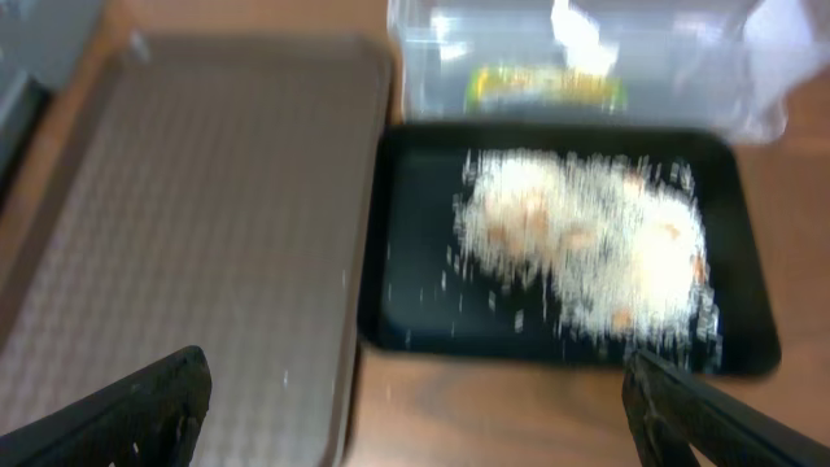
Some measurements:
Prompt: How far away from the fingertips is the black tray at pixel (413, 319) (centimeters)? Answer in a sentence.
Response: The distance separating the black tray at pixel (413, 319) from the fingertips is 22.8 cm.

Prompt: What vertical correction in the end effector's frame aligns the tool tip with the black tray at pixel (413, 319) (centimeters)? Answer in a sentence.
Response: The up/down move of the end effector in its own frame that lines it up with the black tray at pixel (413, 319) is 12.3 cm down.

